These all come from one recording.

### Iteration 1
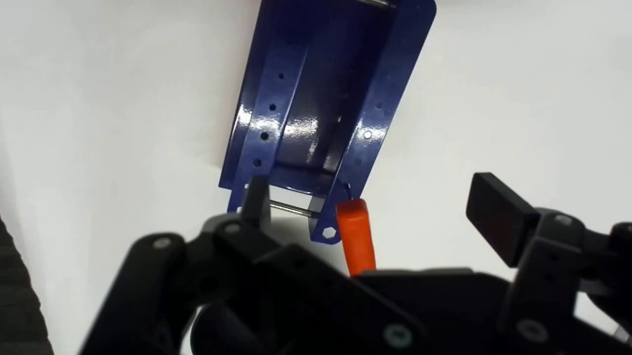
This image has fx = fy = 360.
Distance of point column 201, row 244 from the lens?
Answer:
4.3 in.
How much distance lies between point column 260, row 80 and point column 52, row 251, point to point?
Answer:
11.6 in.
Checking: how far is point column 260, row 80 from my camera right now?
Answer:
9.9 in.

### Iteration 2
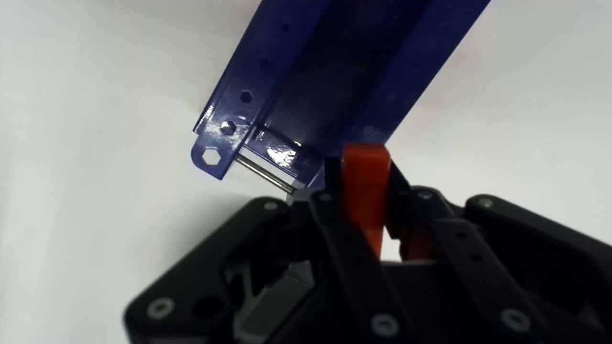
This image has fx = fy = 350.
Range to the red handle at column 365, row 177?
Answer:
5.5 in.
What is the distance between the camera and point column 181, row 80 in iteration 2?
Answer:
11.3 in.
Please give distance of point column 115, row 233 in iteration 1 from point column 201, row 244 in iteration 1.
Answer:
12.1 in.
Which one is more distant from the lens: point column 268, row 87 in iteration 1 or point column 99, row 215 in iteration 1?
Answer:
Point column 99, row 215 in iteration 1.
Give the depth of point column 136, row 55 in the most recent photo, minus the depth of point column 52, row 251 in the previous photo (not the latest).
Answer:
-3.3 in.
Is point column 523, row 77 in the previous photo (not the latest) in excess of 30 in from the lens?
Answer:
No.
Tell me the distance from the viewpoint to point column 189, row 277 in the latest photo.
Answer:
3.4 in.
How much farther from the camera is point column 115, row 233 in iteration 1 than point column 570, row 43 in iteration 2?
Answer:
3.8 in.
